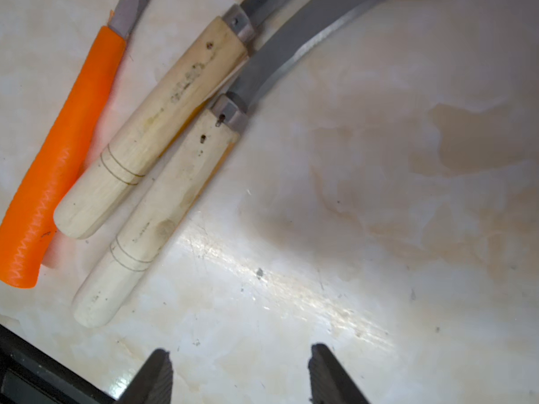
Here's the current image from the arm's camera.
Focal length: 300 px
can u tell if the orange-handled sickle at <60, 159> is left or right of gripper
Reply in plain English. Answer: Aligning the TCP with the orange-handled sickle at <60, 159> requires a shift to the left.
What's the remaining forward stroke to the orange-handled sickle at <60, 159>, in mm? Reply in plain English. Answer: The along-axis distance from the fingertips to the orange-handled sickle at <60, 159> works out to 93 mm.
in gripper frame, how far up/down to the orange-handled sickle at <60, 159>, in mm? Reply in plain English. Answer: The up/down offset of the orange-handled sickle at <60, 159> from the tool axis, in the end effector's frame, is 31 mm up.
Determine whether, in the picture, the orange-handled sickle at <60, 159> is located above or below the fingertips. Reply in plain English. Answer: In the picture, the orange-handled sickle at <60, 159> is above the fingertips.
